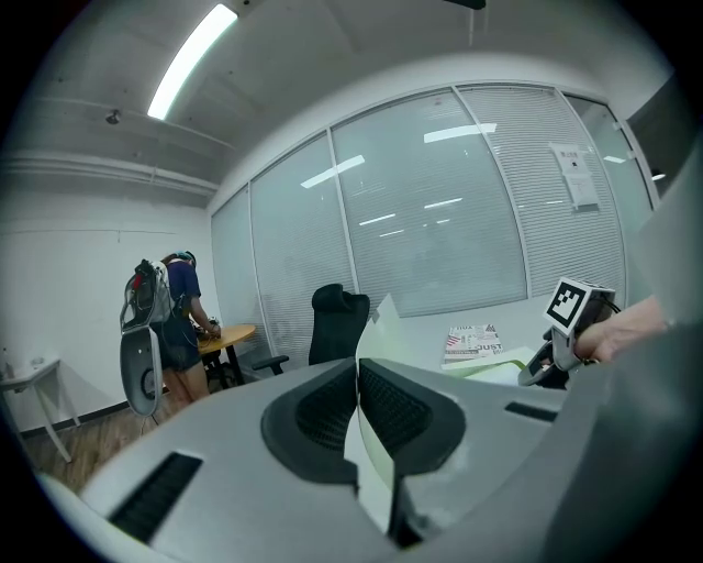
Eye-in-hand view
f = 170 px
> Along the viewing direction, how far away is the point at column 241, row 221, in cm? A rough figure will do. Tell me briefly.
Along the camera's viewing axis, the point at column 241, row 221 is 164 cm out.
> Let me know the depth of the point at column 500, row 221. Report lengths in cm. A rough figure will do. Tell me briefly.
The point at column 500, row 221 appears at a camera distance of 76 cm.
> Need depth of the point at column 376, row 295 from the camera. Report lengths in cm. A rough figure will do. Tell me briefly.
The distance between the lens and the point at column 376, row 295 is 109 cm.
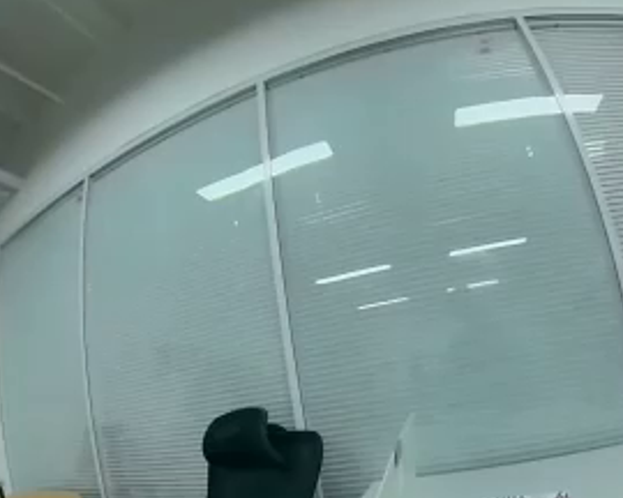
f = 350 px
> Along the viewing direction, how far away is the point at column 121, row 400, in cm? A rough figure will do. Tell me briefly.
Along the camera's viewing axis, the point at column 121, row 400 is 134 cm out.
> Let me know the depth of the point at column 411, row 227. Report lengths in cm. A rough figure will do. Tell me briefly.
The point at column 411, row 227 appears at a camera distance of 112 cm.
> Need depth of the point at column 402, row 180 from the camera. Report lengths in cm. A rough figure will do. Tell me briefly.
The distance between the lens and the point at column 402, row 180 is 118 cm.
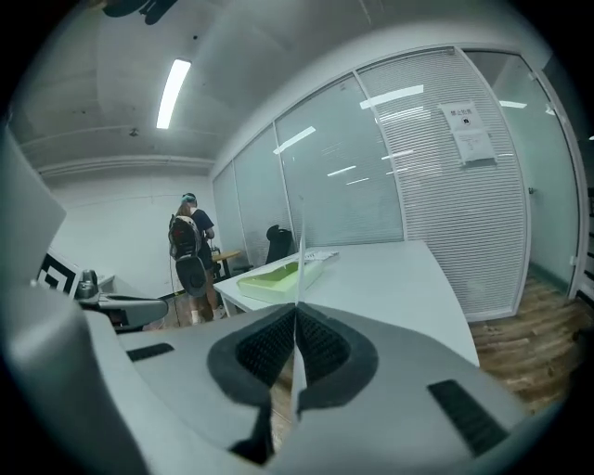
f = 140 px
> Along the viewing direction, how far away is the point at column 248, row 137, in cm? A rough figure will do. Tell me briefly.
Along the camera's viewing axis, the point at column 248, row 137 is 183 cm out.
> Let me know the depth of the point at column 334, row 179. Report lengths in cm. A rough figure will do. Tell me briefly.
The point at column 334, row 179 appears at a camera distance of 118 cm.
> Need depth of the point at column 354, row 235 from the camera. Report lengths in cm. A rough figure will do. Tell me briefly.
The distance between the lens and the point at column 354, row 235 is 116 cm.
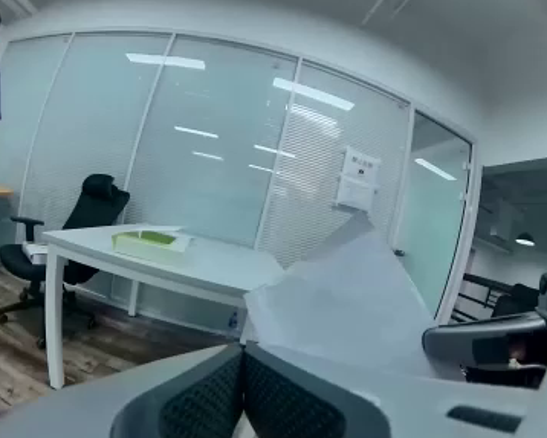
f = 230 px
> Along the viewing direction, how far away is the point at column 181, row 121, in cm? A rough figure will do. Tell me briefly.
Along the camera's viewing axis, the point at column 181, row 121 is 161 cm out.
> Let me know the depth of the point at column 240, row 260. Report lengths in cm. A rough figure will do. Tell me briefly.
The point at column 240, row 260 appears at a camera distance of 117 cm.
> Need depth of the point at column 90, row 220 from the camera. Report lengths in cm. A rough figure will do. Tell me briefly.
The distance between the lens and the point at column 90, row 220 is 129 cm.
